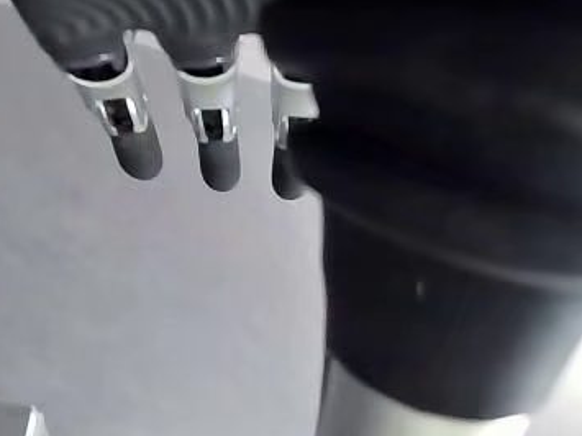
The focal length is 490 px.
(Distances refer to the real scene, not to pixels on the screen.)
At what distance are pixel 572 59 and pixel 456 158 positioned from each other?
0.018 m

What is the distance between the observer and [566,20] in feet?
0.215

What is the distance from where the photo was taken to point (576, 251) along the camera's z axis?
0.064m

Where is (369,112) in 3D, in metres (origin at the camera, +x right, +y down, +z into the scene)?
(0.011, -0.014, 0.070)

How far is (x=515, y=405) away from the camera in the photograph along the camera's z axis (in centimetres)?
8.4

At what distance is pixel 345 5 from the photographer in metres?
0.077

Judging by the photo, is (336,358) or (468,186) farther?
(336,358)

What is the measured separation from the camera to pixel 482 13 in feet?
0.225

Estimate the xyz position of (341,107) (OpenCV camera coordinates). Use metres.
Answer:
(0.007, -0.016, 0.073)

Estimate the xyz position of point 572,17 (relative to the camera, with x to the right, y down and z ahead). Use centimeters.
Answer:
(3.5, -2.5, 6.5)

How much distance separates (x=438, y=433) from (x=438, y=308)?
26 mm

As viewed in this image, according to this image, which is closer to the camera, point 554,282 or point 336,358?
point 554,282

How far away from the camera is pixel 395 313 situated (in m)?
0.078

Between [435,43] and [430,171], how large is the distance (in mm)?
17

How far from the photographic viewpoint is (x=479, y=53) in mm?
69

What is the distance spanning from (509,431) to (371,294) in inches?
1.73

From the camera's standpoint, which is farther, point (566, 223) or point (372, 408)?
point (372, 408)

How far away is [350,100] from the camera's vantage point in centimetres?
7.1

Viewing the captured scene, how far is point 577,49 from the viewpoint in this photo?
0.065m
